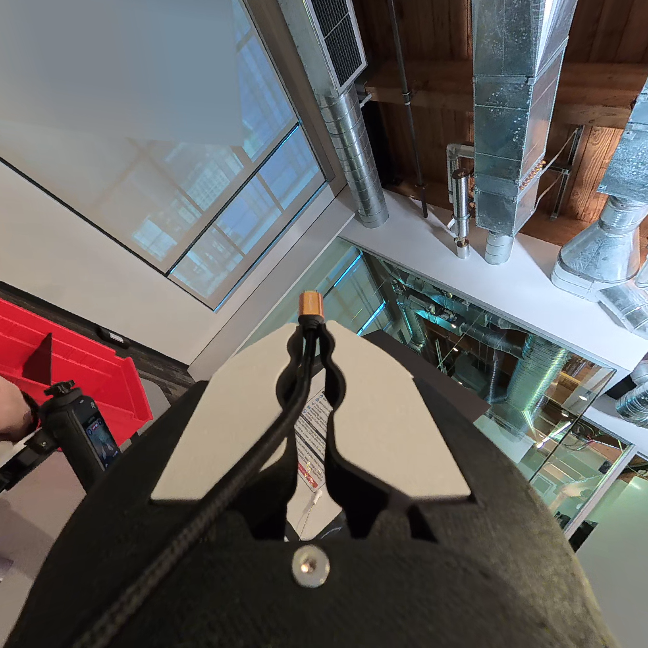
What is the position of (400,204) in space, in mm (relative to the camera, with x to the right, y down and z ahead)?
(865, -1350, 3769)

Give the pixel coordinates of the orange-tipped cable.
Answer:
(309,302)

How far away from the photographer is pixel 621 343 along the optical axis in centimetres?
234.0

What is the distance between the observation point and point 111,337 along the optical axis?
9.215ft

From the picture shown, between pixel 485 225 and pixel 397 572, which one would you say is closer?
pixel 397 572

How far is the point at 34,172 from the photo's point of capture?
2.185 metres

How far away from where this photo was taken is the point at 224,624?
0.041m

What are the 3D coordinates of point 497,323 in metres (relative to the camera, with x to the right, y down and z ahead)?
(1.919, 0.007, 3.611)

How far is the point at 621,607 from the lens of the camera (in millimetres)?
2807

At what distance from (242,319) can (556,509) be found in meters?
4.503

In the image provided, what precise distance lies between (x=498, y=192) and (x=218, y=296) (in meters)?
2.828

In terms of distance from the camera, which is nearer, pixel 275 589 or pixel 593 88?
pixel 275 589

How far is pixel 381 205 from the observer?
3567 mm

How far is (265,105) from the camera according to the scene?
3.056 m

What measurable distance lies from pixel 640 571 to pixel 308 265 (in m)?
4.333

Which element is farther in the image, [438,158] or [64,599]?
[438,158]

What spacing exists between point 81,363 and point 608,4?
2865 mm

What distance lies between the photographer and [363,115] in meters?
3.363
